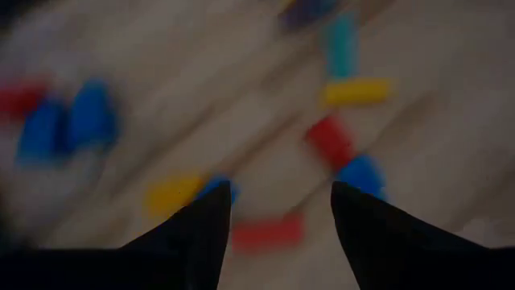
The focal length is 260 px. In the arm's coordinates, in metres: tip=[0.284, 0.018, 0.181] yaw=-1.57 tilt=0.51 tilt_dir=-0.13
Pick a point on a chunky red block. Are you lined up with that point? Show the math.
Chunky red block: at (265, 236)
Going straight down, the gripper lands at: (257, 189)
Error right in the picture ≈ 0.007 m
Error up in the picture ≈ -0.048 m
Picture right, in the arm's axes = (cos(yaw), sin(yaw)) = (cos(-1.57), sin(-1.57)) = (0.001, -1.000)
Picture up, in the arm's axes = (-sin(yaw), cos(yaw)) = (1.000, 0.001)
Move = error right · picture right + error up · picture up = 0.007 · (0.001, -1.000) + (-0.048) · (1.000, 0.001) = (-0.048, -0.007) m
Goal = tip + move = (0.284, 0.018) + (-0.048, -0.007) = (0.236, 0.011) m
Distance to move = √((-0.048)² + (-0.007)²) = 0.049 m
Lined up (within 0.02 m)? 0.049 ≥ 0.02, so no
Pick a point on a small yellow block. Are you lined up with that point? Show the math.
Small yellow block: at (360, 89)
Going straight down, the gripper lands at: (257, 189)
Error right in the picture ≈ 0.115 m
Error up in the picture ≈ 0.110 m
Picture right, in the arm's axes = (cos(yaw), sin(yaw)) = (cos(-1.57), sin(-1.57)) = (0.001, -1.000)
Picture up, in the arm's axes = (-sin(yaw), cos(yaw)) = (1.000, 0.001)
Move = error right · picture right + error up · picture up = 0.115 · (0.001, -1.000) + 0.110 · (1.000, 0.001) = (0.110, -0.115) m
Goal = tip + move = (0.284, 0.018) + (0.110, -0.115) = (0.394, -0.097) m
Distance to move = √(0.110² + (-0.115)²) = 0.159 m
Lined up (within 0.02 m)? 0.159 ≥ 0.02, so no
